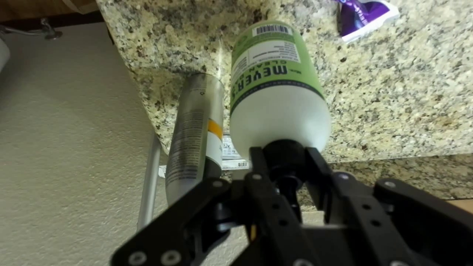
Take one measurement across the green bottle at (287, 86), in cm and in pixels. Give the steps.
Physical size ≈ 6.1 cm
Edges: (230, 93), (319, 83)
Size in the image = √((319 − 230)² + (93 − 83)²) = 90 px
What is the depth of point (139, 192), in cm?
47.8
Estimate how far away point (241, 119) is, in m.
0.172
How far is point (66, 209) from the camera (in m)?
0.469
